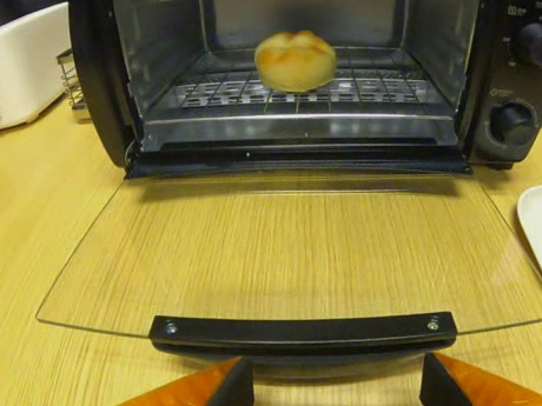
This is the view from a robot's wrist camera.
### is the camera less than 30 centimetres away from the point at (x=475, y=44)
yes

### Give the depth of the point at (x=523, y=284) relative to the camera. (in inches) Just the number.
7.4

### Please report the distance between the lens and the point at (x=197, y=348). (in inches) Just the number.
6.3

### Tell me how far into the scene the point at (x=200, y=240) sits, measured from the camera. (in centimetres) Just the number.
25.2

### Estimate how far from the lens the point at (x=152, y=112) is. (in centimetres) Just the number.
29.8

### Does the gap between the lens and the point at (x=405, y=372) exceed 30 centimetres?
no

